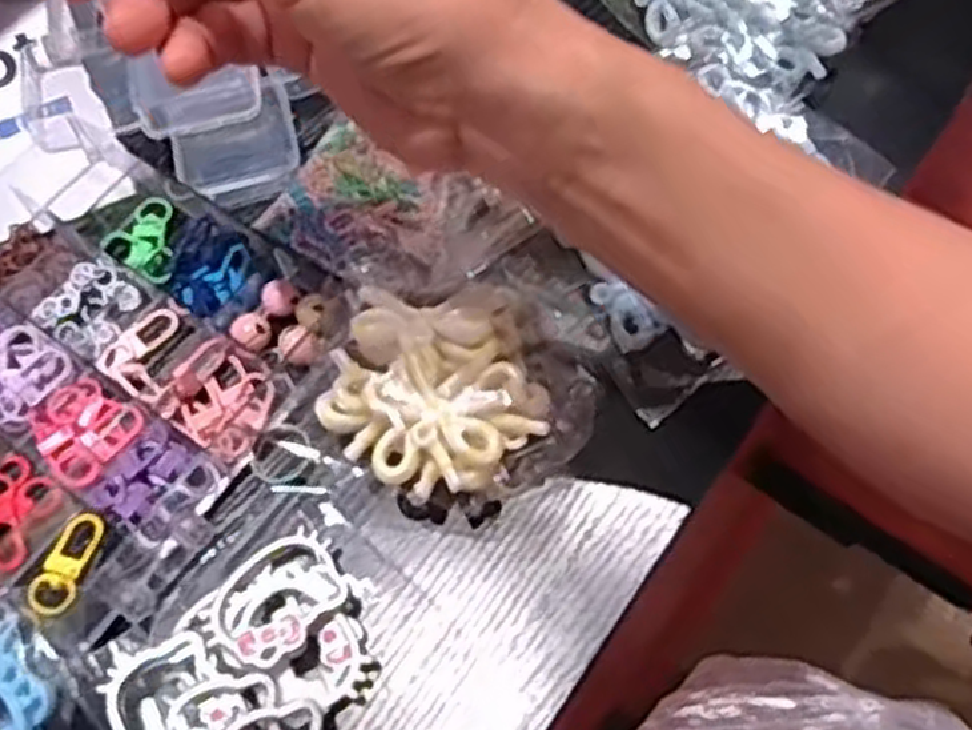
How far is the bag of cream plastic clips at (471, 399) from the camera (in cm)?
33.7
